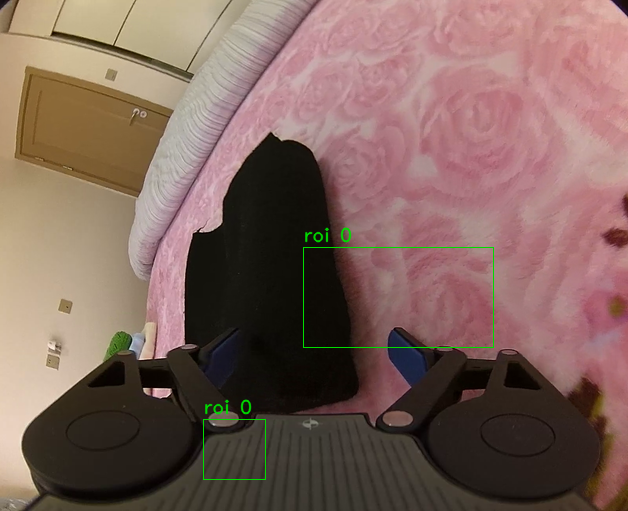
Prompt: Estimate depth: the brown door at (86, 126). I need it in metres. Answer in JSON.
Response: {"result_m": 1.540}

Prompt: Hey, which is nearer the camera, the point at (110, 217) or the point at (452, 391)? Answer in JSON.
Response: {"result": "point at (452, 391)"}

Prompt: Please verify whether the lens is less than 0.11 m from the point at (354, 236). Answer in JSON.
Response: {"result": false}

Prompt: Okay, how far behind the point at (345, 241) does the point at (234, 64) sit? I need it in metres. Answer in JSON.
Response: {"result_m": 0.382}

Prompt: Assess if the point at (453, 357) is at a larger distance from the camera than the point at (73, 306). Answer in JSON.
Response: {"result": false}

